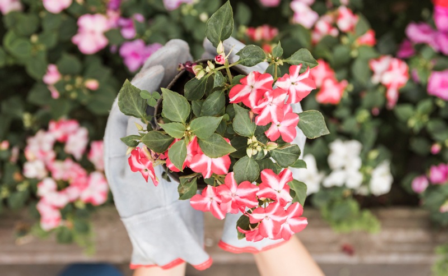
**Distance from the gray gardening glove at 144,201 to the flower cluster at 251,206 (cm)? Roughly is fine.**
20cm

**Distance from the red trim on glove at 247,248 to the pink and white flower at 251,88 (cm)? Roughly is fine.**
25cm

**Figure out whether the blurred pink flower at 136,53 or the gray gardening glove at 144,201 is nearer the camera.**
the gray gardening glove

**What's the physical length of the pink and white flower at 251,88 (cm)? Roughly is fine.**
4cm

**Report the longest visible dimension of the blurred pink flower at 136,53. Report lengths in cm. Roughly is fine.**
5cm

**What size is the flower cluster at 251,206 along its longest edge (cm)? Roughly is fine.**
10cm

